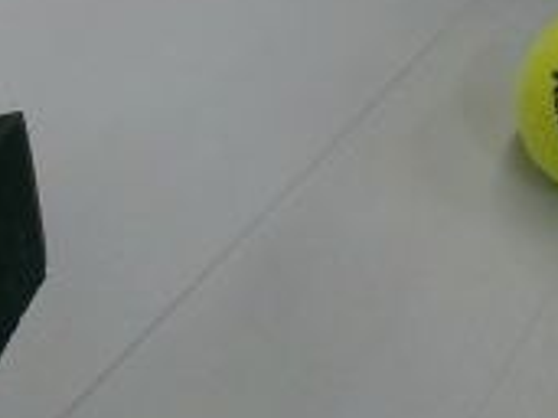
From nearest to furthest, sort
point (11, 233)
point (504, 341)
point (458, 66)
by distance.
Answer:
point (11, 233), point (504, 341), point (458, 66)

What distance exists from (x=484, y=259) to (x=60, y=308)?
0.138 metres

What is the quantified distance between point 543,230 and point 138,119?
151 mm

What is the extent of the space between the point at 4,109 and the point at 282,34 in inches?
4.45

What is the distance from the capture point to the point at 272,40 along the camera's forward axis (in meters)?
0.293

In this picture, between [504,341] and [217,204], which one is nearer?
[504,341]

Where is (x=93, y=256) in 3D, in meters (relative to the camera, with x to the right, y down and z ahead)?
(-0.060, 0.015, 0.230)

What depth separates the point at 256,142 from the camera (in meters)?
0.261

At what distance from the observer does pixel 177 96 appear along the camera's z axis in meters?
0.272

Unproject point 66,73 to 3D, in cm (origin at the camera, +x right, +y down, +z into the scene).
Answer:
(-8.2, -5.2, 27.6)

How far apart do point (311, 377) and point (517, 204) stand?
100 mm

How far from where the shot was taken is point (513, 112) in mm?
277

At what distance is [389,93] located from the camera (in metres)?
0.279

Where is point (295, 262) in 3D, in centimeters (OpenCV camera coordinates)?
(0.6, 1.8, 23.3)

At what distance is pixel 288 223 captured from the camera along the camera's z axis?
0.241 metres

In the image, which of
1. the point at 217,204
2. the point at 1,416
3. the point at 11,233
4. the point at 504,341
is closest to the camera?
the point at 11,233

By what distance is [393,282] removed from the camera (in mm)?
231

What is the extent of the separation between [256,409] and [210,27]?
163 mm

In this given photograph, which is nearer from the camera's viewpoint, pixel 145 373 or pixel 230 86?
pixel 145 373

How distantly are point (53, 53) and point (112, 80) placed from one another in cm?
2.8

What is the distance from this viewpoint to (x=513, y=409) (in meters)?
0.207

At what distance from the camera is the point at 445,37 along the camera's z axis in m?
0.300

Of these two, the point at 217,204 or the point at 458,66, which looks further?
the point at 458,66
